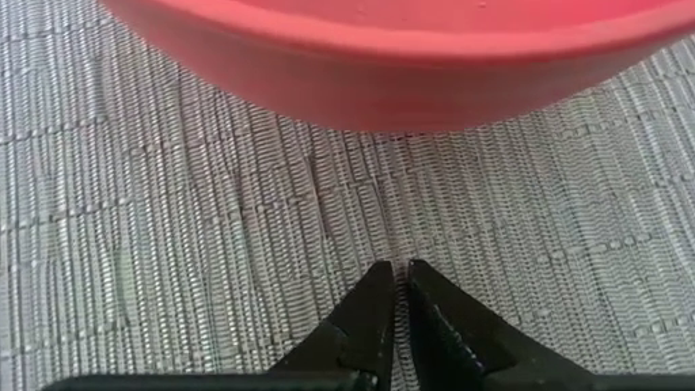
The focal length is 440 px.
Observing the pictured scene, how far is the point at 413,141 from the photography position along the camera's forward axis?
0.110 m

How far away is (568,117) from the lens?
114 millimetres

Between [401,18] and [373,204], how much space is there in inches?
1.86

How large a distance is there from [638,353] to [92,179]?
135mm

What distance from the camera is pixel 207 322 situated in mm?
99

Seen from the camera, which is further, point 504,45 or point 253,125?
point 253,125

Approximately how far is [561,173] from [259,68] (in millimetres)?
82

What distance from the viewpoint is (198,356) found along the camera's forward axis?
0.317 feet

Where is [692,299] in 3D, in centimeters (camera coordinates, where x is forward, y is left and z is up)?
(10.3, -8.4, -2.5)

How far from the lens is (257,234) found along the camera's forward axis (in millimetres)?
104

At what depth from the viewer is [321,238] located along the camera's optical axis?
104 millimetres

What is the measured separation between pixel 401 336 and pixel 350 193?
3.5cm

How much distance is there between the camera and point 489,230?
0.347 feet

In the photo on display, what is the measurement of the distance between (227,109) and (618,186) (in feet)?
0.330

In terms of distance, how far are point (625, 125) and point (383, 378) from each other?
97 mm

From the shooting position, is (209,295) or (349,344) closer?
(349,344)

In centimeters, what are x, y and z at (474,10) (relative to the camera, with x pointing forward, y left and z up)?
(11.0, -3.2, 4.7)

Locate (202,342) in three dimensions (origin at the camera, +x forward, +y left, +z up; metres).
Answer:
(0.098, 0.032, -0.033)

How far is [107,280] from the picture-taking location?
0.328 feet

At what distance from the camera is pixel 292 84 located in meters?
0.067

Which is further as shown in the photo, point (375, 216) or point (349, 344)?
point (375, 216)
